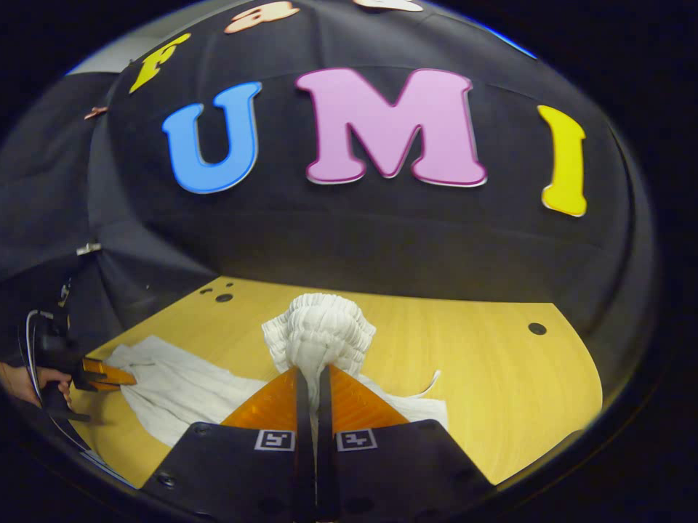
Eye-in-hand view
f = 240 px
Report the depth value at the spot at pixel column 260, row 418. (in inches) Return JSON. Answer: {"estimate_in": 2.8}
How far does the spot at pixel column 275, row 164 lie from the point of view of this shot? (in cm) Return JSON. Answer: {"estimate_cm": 47.3}
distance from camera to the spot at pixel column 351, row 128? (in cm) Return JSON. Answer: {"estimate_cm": 41.0}
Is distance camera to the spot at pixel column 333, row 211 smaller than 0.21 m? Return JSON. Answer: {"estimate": false}
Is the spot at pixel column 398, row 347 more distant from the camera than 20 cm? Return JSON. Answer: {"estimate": true}
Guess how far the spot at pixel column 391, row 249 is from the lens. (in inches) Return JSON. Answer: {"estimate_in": 21.3}
